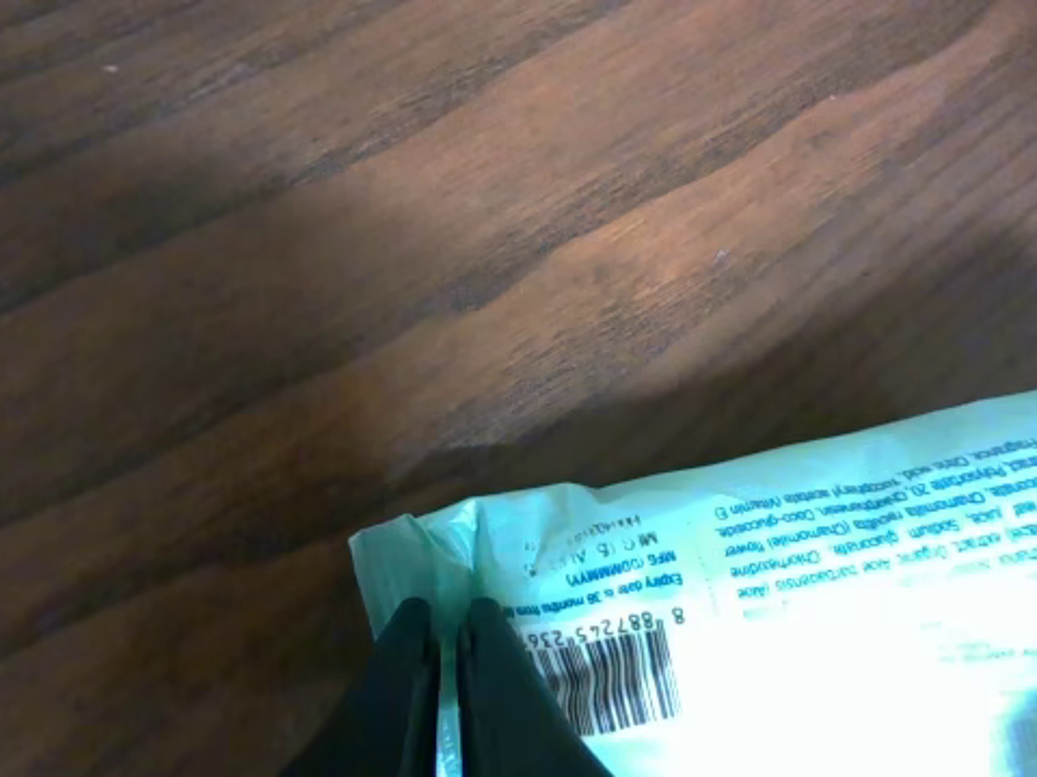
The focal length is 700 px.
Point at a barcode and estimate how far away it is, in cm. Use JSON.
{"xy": [612, 680], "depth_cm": 8.2}
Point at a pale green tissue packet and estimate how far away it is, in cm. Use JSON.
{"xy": [817, 607], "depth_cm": 8.2}
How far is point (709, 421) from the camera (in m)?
0.107
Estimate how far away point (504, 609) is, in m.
0.088
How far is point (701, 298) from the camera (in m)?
0.108
